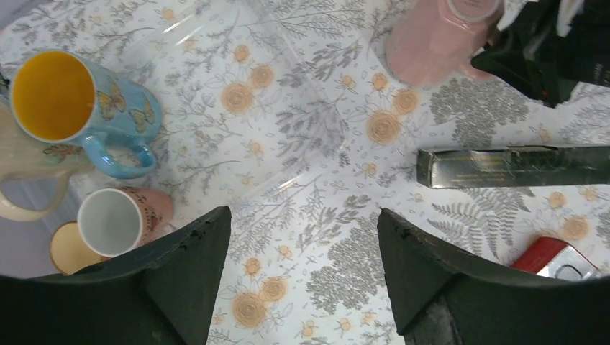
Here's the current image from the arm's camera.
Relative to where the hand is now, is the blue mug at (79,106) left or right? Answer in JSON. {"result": "left"}
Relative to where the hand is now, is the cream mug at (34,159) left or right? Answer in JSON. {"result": "left"}
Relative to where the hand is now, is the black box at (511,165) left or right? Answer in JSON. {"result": "right"}
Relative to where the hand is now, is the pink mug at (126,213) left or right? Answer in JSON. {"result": "left"}
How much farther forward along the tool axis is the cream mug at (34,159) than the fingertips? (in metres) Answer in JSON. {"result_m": 0.123}
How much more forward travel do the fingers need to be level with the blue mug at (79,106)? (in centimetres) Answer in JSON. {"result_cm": 19.1}
